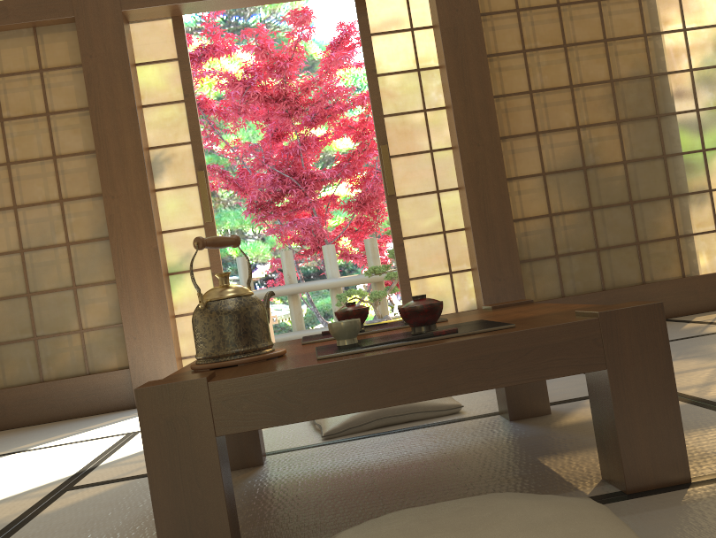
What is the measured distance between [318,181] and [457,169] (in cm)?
314

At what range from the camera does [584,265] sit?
15.4ft

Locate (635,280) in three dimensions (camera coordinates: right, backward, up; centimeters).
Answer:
(168, -471, -7)

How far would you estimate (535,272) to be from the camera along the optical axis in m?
4.68

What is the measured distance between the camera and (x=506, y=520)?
3.86 feet

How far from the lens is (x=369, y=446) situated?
7.56 ft

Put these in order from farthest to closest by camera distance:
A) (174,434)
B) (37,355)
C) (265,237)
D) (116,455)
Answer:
(265,237)
(37,355)
(116,455)
(174,434)

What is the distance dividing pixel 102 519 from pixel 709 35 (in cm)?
449

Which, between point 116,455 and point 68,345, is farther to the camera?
point 68,345

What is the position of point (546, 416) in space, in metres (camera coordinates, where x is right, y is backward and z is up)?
(0.56, -2.32, -0.44)

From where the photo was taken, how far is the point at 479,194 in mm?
4576

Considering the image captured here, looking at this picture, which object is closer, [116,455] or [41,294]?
[116,455]

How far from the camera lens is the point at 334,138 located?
8.92m

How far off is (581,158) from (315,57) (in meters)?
6.98

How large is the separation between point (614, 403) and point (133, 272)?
3452 millimetres

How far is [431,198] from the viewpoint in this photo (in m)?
4.76

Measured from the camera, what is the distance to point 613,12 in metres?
4.76

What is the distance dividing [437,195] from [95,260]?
2037 mm

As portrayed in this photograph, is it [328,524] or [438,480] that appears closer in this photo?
[328,524]

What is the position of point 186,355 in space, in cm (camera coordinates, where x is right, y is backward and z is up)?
(-101, -464, -51)

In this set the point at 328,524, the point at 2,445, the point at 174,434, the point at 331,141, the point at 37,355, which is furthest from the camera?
the point at 331,141

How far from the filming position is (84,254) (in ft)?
14.8

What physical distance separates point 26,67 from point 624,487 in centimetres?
418
